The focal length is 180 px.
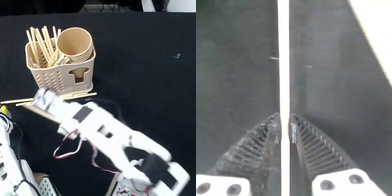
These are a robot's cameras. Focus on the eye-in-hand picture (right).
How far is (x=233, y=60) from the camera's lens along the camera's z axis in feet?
0.442

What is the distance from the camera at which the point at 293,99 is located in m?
0.142

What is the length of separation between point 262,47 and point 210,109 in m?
0.061

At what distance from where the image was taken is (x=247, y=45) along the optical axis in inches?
5.22

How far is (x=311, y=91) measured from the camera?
0.462ft

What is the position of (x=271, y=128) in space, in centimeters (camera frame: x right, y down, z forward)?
(-1.3, 1.9, 11.2)

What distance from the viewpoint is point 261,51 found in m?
0.134

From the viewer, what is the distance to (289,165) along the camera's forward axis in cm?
14.8

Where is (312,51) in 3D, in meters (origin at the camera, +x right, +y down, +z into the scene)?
(0.014, -0.034, 0.134)

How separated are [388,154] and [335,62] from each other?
3.58 inches

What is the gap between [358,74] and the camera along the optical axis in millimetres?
139

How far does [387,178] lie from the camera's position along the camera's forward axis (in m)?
0.161

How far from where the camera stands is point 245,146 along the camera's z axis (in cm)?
9.6

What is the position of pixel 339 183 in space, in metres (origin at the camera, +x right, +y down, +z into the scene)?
(0.018, 0.034, 0.074)

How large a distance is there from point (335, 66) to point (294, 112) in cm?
4.7

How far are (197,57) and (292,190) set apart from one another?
0.129 metres

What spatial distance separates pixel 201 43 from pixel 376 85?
0.433 feet

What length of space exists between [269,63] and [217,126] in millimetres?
63
